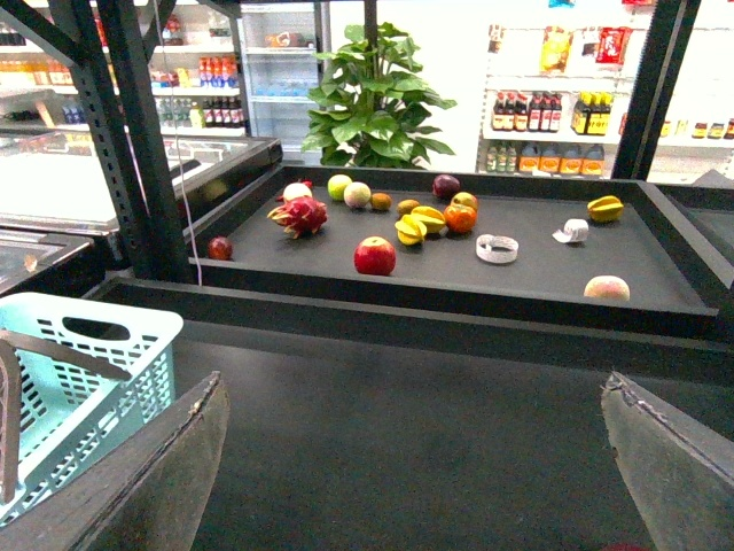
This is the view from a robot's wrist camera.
[request] Which is the far one, the point at [263, 175] or the pink dragon fruit near [301, 214]?
[reply] The point at [263, 175].
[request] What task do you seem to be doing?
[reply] You can't be sure, but it looks like moving fruit between the display and the basket.
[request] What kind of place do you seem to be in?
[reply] A grocery store or supermarket
[request] Where along the depth axis is the point at [168, 272], counting from the camera?
[reply] 91.7 cm.
[request] depth of the spot near [604, 207]
[reply] 125.1 cm.
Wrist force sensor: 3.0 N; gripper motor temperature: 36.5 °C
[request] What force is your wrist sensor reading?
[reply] 3.0 N
[request] farther from camera: the point at [609, 300] than the red apple near [375, 256]? (yes/no)
[reply] No.
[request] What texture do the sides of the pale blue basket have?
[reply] A grid of small holes
